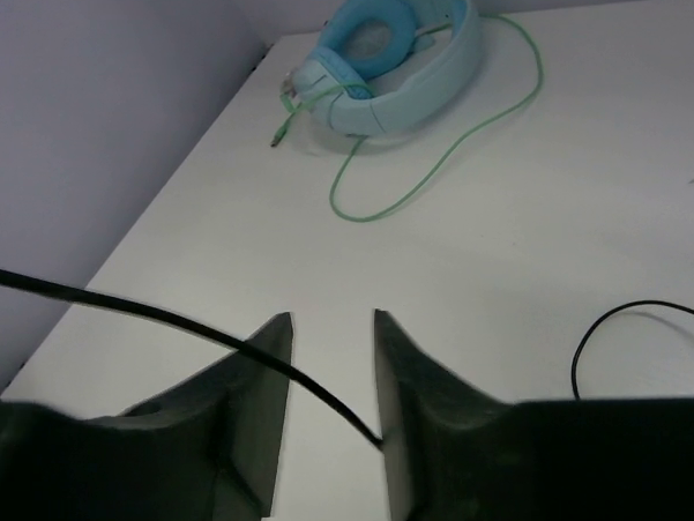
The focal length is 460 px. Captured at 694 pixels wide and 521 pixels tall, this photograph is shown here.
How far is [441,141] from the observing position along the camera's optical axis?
0.44 metres

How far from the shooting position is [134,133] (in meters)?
0.71

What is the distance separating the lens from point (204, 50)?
29.67 inches

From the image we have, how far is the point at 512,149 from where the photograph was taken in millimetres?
390

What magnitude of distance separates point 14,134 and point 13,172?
2.01 inches

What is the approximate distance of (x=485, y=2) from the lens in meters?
0.49

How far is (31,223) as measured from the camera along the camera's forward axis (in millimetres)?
648

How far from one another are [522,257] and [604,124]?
13.0 cm

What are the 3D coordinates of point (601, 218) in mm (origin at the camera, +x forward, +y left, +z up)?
(317, -178, 29)

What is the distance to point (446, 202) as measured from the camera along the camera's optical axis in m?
0.40

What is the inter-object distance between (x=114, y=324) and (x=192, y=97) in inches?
15.71

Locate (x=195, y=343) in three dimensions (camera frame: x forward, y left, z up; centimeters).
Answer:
(47.1, 15.6, -8.6)

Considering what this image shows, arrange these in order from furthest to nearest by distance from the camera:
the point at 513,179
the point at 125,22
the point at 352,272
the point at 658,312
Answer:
the point at 125,22
the point at 352,272
the point at 513,179
the point at 658,312

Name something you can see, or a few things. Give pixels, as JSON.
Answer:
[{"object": "greenish cable", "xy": [442, 159]}]

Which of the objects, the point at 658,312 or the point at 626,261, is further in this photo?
the point at 626,261

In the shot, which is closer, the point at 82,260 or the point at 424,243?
the point at 424,243

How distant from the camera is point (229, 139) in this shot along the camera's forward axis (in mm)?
671

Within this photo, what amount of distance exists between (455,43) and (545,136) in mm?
119
